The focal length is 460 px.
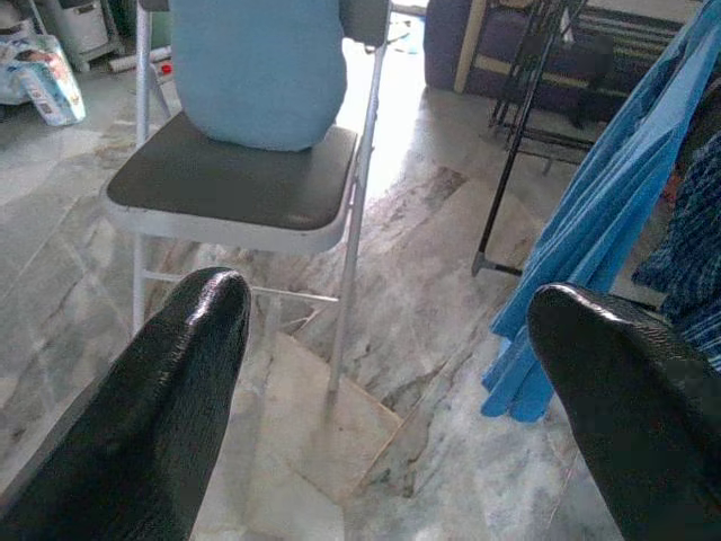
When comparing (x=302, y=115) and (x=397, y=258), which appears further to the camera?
(x=397, y=258)

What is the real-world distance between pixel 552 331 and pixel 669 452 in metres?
0.035

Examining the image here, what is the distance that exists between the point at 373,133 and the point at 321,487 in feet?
2.069

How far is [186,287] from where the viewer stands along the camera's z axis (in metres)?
0.087

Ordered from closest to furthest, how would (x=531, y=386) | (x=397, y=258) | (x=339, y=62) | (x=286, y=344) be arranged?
(x=531, y=386) < (x=339, y=62) < (x=286, y=344) < (x=397, y=258)

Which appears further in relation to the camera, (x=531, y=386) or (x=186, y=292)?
(x=531, y=386)

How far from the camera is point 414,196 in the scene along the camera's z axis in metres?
1.400

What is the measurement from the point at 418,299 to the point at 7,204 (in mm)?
1101

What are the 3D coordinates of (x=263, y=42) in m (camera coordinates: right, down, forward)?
(-0.160, -0.358, 0.711)

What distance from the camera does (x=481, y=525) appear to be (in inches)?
31.19

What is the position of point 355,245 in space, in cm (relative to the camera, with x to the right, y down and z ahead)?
(-1.9, -5.0, 85.4)

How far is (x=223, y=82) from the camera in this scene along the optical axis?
74.3cm

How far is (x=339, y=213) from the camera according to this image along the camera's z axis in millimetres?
700

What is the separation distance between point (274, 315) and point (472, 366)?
17.98 inches

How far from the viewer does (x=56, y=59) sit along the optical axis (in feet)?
4.635

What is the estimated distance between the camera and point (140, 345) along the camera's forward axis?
6.9cm

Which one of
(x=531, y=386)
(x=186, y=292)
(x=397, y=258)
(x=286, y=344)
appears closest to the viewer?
(x=186, y=292)

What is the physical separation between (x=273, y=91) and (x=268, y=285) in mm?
489

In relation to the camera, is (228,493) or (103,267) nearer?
(228,493)

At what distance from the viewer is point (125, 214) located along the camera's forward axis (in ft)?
2.179

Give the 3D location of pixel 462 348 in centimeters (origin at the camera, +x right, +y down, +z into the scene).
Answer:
(21.8, 17.3, 103.9)

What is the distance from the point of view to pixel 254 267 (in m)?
1.136

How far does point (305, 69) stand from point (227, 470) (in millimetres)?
693
